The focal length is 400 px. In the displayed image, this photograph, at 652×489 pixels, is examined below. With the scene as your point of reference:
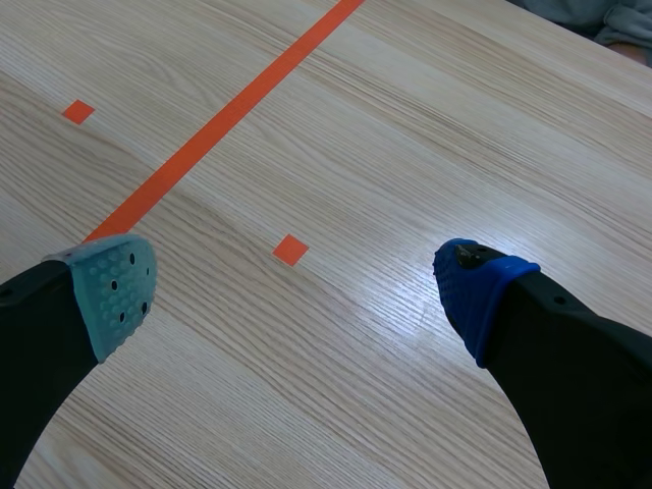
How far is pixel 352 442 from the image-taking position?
0.244 meters

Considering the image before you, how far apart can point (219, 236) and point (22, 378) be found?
0.218 metres

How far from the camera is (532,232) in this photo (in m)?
0.326

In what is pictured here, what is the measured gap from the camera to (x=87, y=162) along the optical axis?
30.6 cm

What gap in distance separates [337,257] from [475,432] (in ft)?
0.486

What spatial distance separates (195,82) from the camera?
354 millimetres

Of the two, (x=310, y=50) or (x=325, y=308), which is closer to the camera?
(x=325, y=308)

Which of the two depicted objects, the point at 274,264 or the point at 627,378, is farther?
the point at 274,264

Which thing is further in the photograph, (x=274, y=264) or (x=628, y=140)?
(x=628, y=140)

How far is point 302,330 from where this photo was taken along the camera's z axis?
0.885ft

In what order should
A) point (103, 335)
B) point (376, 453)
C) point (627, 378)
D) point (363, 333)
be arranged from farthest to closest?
point (363, 333) > point (376, 453) > point (103, 335) > point (627, 378)

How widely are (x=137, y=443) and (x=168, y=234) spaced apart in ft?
0.447

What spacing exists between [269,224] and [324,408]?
135mm

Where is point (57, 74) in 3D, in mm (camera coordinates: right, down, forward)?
(-238, -145, 340)

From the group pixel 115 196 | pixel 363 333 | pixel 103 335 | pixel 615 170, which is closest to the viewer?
pixel 103 335

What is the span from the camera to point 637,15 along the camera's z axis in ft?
1.475

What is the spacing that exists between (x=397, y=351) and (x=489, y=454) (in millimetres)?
84

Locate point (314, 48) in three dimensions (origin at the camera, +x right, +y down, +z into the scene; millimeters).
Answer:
(-18, -191, 391)

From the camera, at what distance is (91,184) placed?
11.73 inches

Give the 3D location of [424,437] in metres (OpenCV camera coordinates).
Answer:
(0.058, 0.123, 0.250)

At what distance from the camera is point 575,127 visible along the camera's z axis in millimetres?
384

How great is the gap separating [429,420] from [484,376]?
5.0cm

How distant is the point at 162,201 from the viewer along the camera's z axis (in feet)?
0.982
